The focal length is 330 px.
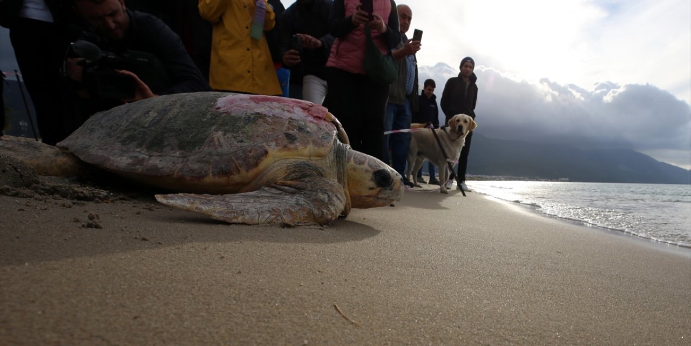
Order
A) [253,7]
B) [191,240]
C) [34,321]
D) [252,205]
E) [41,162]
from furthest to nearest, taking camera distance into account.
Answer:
[253,7]
[41,162]
[252,205]
[191,240]
[34,321]

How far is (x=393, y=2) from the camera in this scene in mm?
2977

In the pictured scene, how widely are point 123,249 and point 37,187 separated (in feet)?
3.34

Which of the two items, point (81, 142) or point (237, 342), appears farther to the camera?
point (81, 142)

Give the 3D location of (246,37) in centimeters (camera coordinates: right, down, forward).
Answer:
(-83, -115, 280)

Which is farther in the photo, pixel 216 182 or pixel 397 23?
pixel 397 23

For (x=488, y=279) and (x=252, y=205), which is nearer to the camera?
(x=488, y=279)

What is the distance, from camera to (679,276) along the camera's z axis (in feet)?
5.77

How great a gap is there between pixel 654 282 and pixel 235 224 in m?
1.93

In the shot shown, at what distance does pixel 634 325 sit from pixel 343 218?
137 cm

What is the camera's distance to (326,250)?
121 centimetres

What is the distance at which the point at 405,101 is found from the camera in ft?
16.2

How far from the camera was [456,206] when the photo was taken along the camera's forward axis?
362 cm

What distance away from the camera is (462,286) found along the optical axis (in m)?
1.04

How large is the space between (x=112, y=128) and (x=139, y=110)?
191 mm

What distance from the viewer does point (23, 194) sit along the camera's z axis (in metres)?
1.32

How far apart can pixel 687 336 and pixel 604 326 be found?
318 mm

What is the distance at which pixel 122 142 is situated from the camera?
1947 millimetres

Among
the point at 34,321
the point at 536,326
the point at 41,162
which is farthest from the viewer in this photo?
the point at 41,162

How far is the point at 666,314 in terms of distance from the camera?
3.81ft

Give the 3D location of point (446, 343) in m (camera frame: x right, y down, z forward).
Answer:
(0.21, 0.36, 0.69)

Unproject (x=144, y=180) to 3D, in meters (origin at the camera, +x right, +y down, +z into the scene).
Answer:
(-1.11, 0.04, 1.84)

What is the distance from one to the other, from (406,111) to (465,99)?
46.0 inches
